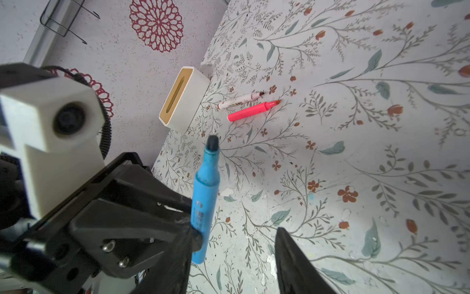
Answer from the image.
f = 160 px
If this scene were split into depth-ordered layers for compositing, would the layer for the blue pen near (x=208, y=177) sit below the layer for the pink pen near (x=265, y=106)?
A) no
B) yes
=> A)
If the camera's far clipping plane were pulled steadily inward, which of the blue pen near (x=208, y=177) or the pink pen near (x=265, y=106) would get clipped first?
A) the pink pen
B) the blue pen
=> A)
